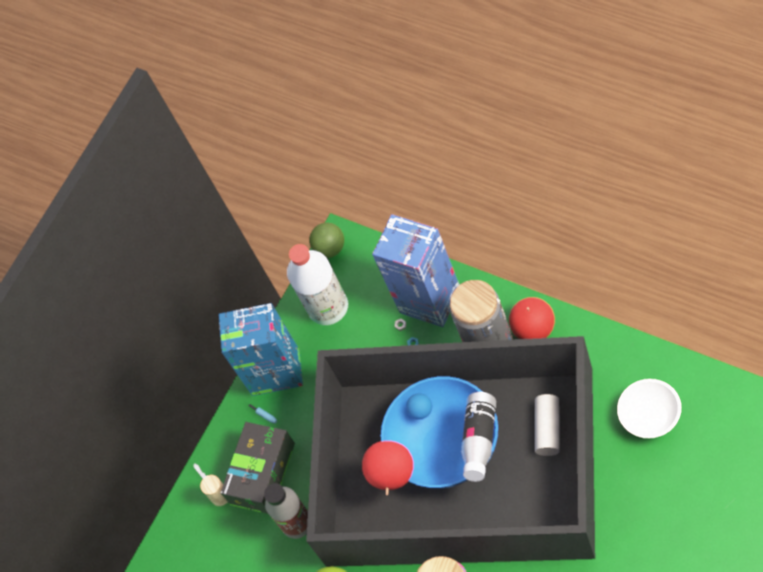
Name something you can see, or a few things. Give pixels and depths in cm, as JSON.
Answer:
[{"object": "bottle", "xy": [316, 285], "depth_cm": 279.1}, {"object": "cylinder", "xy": [213, 490], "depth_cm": 276.1}]

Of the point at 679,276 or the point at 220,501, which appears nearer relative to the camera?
the point at 220,501

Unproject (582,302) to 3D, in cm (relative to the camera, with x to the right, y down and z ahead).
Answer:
(39.8, 3.3, 363.8)

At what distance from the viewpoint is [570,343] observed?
2.673 metres

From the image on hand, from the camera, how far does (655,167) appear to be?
3.738 meters

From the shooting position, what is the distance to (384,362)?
2.759m

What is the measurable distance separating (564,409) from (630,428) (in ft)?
0.361

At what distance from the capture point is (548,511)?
2689 mm

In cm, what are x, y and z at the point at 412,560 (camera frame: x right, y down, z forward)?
(4.5, 40.1, 268.0)

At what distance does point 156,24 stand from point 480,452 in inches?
73.63

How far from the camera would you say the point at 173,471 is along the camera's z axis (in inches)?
135.17

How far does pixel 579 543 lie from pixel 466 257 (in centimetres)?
123.0

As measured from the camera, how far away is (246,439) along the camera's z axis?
2.785m

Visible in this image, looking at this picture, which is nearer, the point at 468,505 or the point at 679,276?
the point at 468,505

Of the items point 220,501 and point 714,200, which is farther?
point 714,200

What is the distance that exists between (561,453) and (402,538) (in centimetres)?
29.3

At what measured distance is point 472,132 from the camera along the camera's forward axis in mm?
3867

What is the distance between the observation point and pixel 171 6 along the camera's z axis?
4.185 meters
